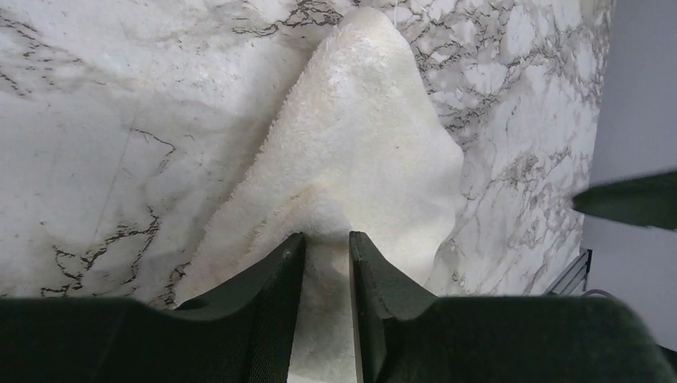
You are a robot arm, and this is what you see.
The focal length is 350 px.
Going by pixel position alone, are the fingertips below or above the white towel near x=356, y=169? In the 2D image, the fingertips are below the white towel near x=356, y=169.
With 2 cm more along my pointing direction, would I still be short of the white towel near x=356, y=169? Yes
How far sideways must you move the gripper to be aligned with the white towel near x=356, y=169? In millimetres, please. Probably 15 mm right.
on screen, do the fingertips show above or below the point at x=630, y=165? The fingertips appear below the point at x=630, y=165 in the frame.
